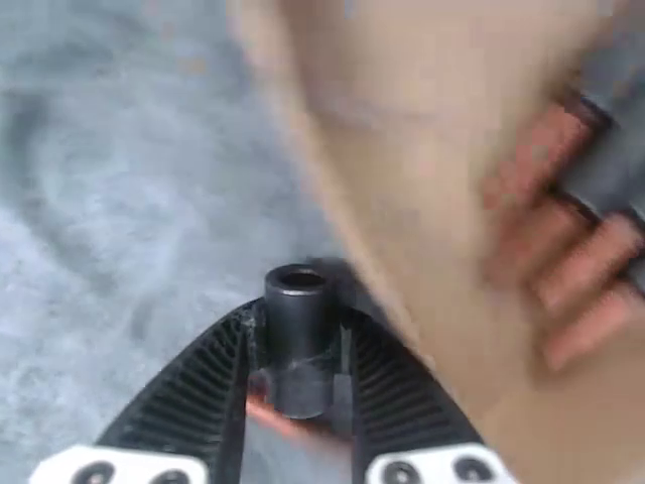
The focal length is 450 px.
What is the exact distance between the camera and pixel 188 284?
12.7cm

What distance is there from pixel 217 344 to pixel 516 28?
4.44 inches

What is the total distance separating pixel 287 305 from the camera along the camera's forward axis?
10.9 centimetres

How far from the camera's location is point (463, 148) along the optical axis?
128 millimetres

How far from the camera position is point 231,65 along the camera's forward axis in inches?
4.57

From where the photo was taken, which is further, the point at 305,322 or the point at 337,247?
the point at 337,247

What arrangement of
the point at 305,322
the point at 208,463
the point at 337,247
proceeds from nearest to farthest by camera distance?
the point at 208,463 → the point at 305,322 → the point at 337,247

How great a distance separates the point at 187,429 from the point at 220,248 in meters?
0.054

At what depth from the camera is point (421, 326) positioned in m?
0.136

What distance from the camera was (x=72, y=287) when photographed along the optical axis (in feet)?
0.403

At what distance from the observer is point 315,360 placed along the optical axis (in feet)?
0.374

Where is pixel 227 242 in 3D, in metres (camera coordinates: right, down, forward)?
(-0.029, 0.000, 0.126)

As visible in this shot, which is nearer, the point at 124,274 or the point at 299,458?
the point at 124,274

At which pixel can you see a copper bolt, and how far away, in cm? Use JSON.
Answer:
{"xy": [264, 409], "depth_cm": 12.9}

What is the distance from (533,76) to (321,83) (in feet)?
0.194

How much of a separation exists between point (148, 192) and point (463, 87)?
0.293 ft

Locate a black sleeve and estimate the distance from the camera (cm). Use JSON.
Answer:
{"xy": [298, 353], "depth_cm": 11.3}

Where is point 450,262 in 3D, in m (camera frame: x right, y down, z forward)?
(0.035, 0.006, 0.134)

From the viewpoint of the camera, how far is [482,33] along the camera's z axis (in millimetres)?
122
